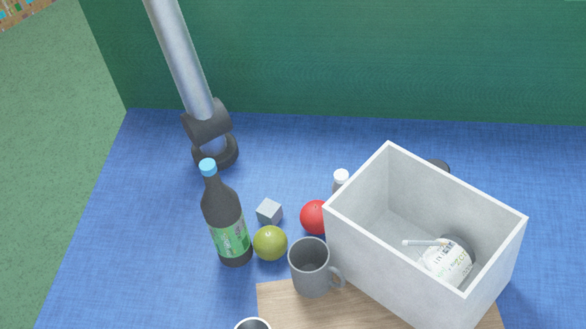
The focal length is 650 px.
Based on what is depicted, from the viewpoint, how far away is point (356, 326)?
4.157 feet

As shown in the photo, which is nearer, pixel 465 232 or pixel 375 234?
pixel 465 232

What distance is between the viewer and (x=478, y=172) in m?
1.474

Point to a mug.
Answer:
(310, 260)

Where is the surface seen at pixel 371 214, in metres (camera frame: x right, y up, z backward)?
(0.164, -0.105, -1.370)

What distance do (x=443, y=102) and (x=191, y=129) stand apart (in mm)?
589

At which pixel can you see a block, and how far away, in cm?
[269,212], 141.4 cm

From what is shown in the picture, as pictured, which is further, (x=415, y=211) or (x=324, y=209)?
(x=415, y=211)

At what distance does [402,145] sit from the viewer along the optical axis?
1548mm

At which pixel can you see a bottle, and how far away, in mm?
[224, 218], 1244 mm

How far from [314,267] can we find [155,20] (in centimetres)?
59.9

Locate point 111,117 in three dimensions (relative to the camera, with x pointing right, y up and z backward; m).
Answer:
(-0.757, 0.198, -2.719)

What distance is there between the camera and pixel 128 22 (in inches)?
58.95

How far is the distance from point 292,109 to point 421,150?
0.338 metres

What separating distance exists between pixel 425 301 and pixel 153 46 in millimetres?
865

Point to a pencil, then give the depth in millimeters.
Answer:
[424, 243], 1243 millimeters

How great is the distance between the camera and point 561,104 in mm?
1486

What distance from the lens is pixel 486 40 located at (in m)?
1.378

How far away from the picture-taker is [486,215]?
1.196 meters

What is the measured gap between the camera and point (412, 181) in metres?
1.293
